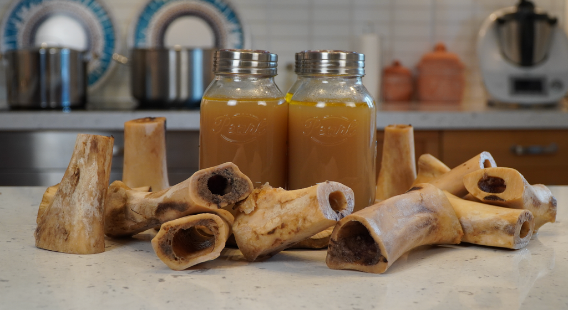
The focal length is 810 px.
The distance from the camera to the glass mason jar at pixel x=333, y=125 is 992 millimeters.
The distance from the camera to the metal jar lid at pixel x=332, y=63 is 975 millimeters.
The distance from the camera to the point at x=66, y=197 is 910 millimeters.
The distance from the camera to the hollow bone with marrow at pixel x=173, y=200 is 874 millimeters.
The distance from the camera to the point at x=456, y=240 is 943 millimeters.
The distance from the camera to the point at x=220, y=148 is 989 millimeters.
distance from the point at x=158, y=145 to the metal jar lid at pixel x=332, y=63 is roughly 261 millimeters
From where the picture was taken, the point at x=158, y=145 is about 1066 millimeters away.
